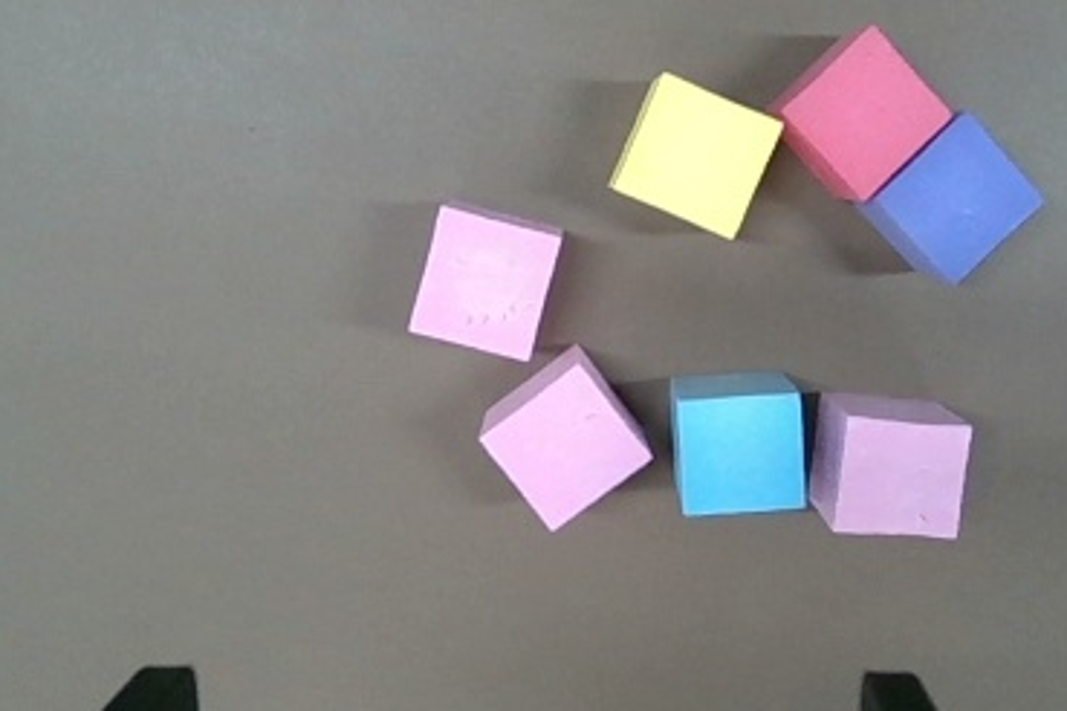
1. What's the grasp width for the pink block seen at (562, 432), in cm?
Around 6.6 cm, I'd say.
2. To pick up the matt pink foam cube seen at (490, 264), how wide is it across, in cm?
Just about 5.8 cm.
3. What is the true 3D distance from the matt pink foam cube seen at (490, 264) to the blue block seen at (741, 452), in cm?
I'd say 15.4 cm.
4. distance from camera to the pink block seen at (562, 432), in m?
Roughly 0.549 m.
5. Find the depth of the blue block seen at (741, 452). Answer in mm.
Estimated at 555 mm.
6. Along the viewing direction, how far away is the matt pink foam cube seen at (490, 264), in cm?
Its depth is about 53.7 cm.
